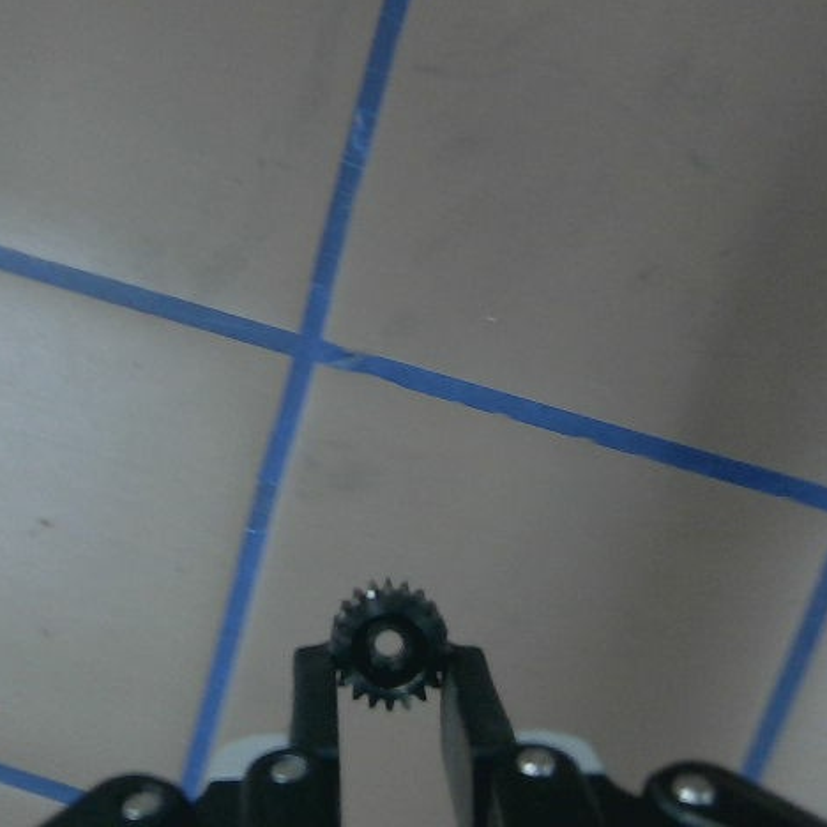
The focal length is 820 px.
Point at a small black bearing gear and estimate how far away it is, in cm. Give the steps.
Pixel: (387, 645)
Edge pixels: (371, 583), (408, 705)
Size in the image = √((408 − 371)² + (705 − 583)²) = 127 px
Real size ≈ 2.3 cm
Depth = focal length × real size ÷ size in the image = 820 × 2.3 ÷ 127 = 14.9 cm
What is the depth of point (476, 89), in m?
0.325
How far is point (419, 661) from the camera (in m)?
0.146
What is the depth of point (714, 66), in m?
0.316
